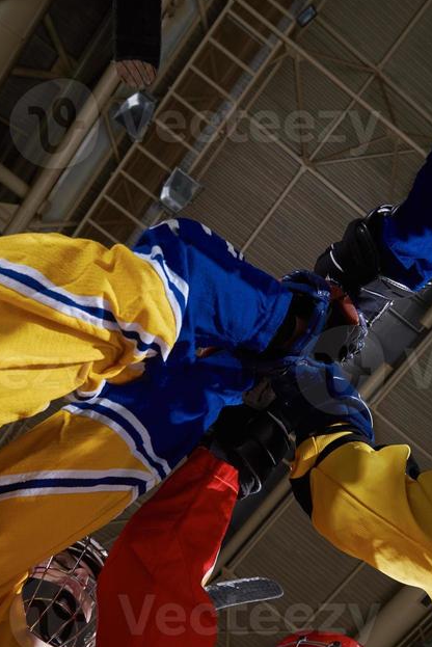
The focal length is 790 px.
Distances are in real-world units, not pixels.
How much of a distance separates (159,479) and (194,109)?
5319 millimetres

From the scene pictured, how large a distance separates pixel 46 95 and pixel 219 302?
19.6 feet

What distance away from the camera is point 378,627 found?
7.49m

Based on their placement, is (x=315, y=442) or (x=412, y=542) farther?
(x=315, y=442)

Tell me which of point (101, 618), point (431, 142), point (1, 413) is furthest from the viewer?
point (431, 142)

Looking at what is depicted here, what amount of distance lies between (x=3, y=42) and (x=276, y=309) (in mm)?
5756

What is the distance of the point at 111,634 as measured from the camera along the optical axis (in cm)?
215

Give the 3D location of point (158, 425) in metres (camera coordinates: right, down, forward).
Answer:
(-0.17, 0.30, 2.29)

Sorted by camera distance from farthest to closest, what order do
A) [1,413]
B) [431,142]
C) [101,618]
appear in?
[431,142], [101,618], [1,413]

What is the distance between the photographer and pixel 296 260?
24.2ft

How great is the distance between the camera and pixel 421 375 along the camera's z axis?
23.6ft

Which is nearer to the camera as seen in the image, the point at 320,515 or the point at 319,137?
the point at 320,515

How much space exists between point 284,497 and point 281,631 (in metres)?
1.59

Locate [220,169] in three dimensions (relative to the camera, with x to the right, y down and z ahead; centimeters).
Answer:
(5, -139, 732)

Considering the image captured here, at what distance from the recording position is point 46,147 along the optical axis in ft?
24.7

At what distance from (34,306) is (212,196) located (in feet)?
18.7

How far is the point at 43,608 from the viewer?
289 cm

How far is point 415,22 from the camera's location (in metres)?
6.81

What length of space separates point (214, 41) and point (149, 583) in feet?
18.7

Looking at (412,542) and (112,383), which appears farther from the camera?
(112,383)

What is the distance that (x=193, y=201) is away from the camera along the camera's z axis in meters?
7.44

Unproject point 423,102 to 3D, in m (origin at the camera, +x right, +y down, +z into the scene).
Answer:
(1.79, -1.90, 6.93)

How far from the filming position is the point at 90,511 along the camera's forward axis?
2189 mm
